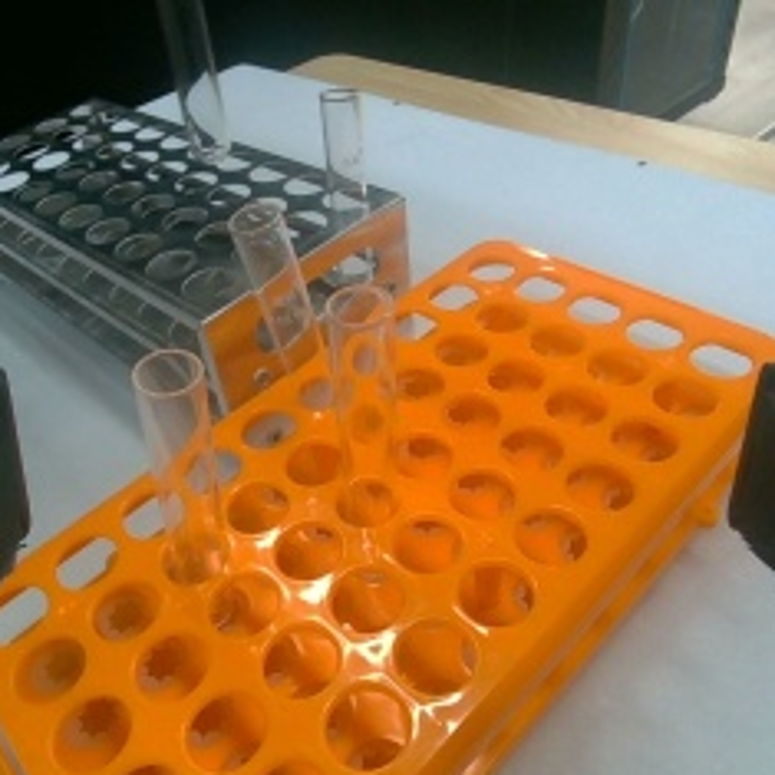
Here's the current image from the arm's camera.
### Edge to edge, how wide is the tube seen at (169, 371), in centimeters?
1.4 centimeters

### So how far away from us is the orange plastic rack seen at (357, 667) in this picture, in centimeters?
16.6 centimeters

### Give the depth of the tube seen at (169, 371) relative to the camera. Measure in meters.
0.155 meters

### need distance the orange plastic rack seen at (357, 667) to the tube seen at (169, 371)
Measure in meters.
0.081 meters

